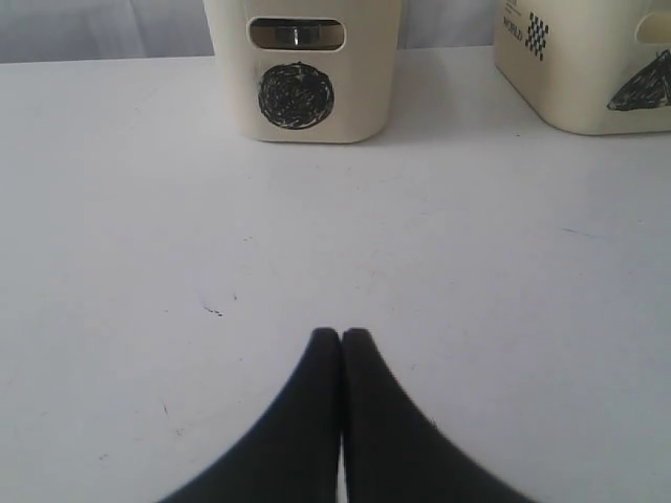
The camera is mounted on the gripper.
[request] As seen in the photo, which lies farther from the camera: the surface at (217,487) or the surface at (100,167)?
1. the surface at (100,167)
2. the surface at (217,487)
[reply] 1
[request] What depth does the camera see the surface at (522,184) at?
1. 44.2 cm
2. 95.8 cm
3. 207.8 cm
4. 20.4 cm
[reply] 1
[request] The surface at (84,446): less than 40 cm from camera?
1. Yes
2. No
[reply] 1
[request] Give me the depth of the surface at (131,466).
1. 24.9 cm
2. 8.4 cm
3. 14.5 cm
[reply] 1
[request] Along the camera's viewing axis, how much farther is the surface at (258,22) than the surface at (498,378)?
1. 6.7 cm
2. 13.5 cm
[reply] 2
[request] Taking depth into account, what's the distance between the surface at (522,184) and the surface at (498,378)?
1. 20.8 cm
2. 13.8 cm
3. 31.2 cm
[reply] 1
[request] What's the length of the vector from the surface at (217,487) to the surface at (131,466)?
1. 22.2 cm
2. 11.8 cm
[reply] 1
